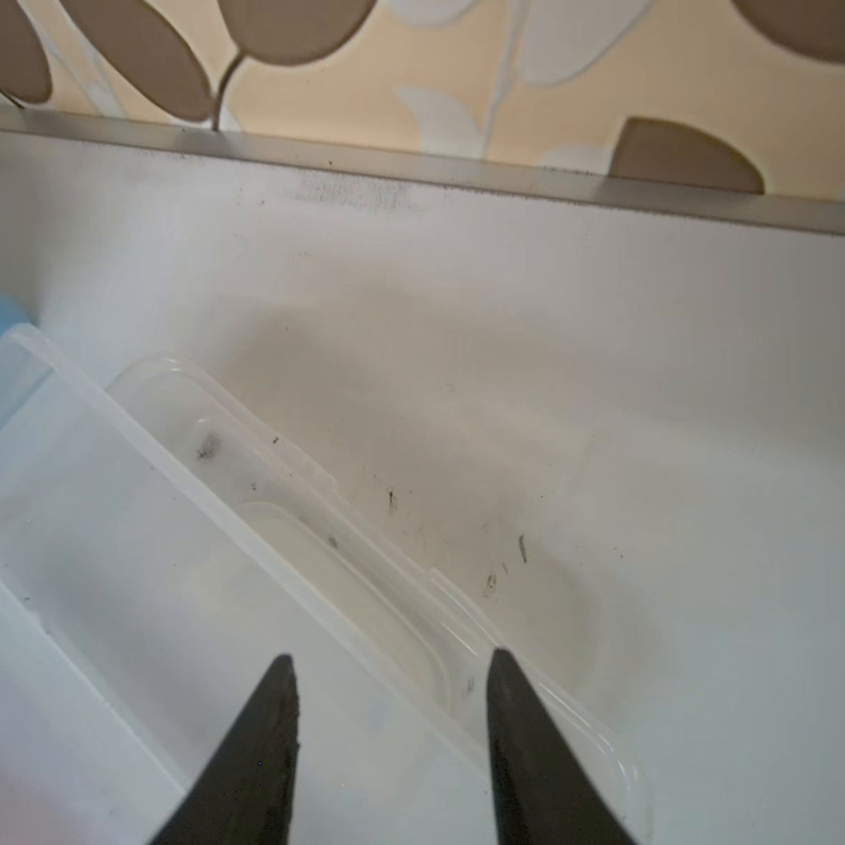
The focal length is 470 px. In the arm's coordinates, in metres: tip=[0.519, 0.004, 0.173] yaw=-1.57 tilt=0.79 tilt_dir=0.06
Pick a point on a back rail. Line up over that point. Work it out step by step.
Back rail: at (351, 160)
Spot straight below the gripper: (390, 629)
Error right in the image ≈ -0.026 m
Error up in the image ≈ 0.271 m
Image right, in the arm's axes = (cos(yaw), sin(yaw)) = (cos(-1.57), sin(-1.57)) = (0.001, -1.000)
Image up, in the arm's axes = (-sin(yaw), cos(yaw)) = (1.000, 0.001)
Move = error right · image right + error up · image up = -0.026 · (0.001, -1.000) + 0.271 · (1.000, 0.001) = (0.271, 0.026) m
Goal = tip + move = (0.519, 0.004) + (0.271, 0.026) = (0.790, 0.030) m
Length of the move = √(0.271² + 0.026²) = 0.272 m
Lined up already (within 0.02 m)? 0.272 ≥ 0.02, so no
